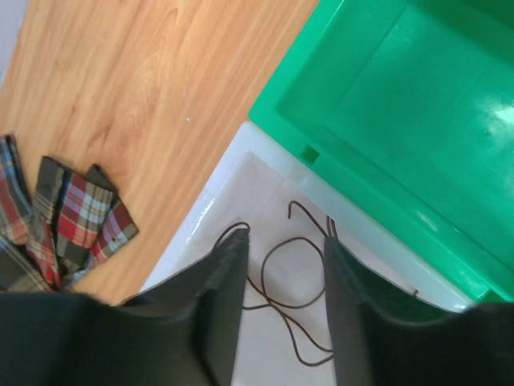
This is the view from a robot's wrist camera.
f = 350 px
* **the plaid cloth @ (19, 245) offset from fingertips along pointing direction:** 9 centimetres.
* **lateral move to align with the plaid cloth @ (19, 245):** 26 centimetres left.
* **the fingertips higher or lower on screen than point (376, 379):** Higher.
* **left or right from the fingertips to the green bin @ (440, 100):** Right.
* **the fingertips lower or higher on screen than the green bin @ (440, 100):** Lower.
